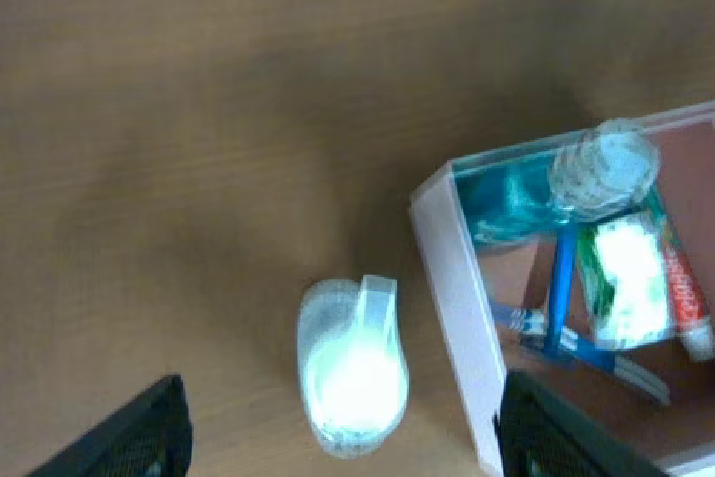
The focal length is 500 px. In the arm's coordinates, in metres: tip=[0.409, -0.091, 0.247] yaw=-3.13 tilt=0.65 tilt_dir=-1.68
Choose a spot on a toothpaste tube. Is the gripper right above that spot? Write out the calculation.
Toothpaste tube: pixel (694, 328)
Where the gripper would land: (324, 359)
Offset right in the image ≈ 0.270 m
Offset up in the image ≈ 0.008 m
Image right, in the arm's axes = (cos(yaw), sin(yaw)) = (cos(-3.13), sin(-3.13)) = (-1.000, -0.012)
Image up, in the arm's axes = (-sin(yaw), cos(yaw)) = (0.012, -1.000)
Move = offset right × image right + offset up × image up = 0.270 × (-1.000, -0.012) + 0.008 × (0.012, -1.000) = (-0.270, -0.011) m
New position = tip + move = (0.409, -0.091) + (-0.270, -0.011) = (0.139, -0.102) m
Distance to move = √((-0.270)² + (-0.011)²) = 0.270 m
Lined up (within 0.02 m)? 0.270 ≥ 0.02, so no
